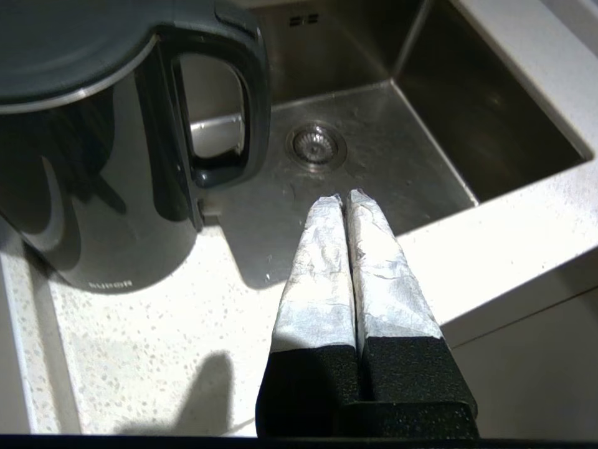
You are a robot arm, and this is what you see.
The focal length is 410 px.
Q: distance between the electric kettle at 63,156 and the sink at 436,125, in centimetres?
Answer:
70.7 cm
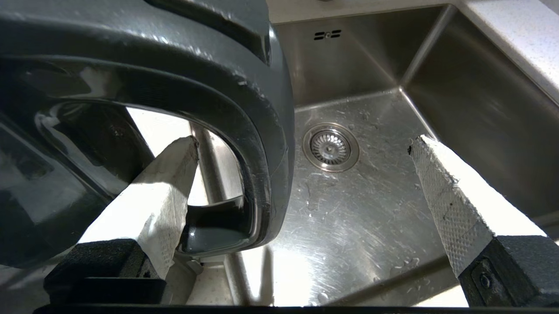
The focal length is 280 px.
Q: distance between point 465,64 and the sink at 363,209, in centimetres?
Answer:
32.2 cm
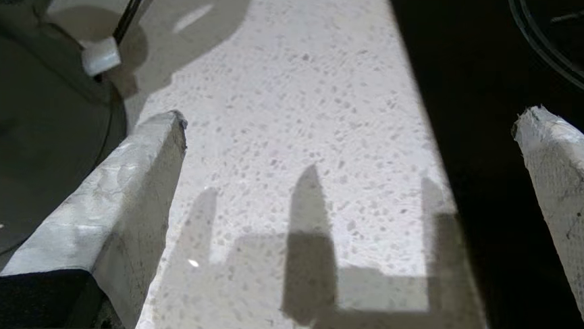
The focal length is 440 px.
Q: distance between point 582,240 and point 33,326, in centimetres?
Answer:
9.8 cm
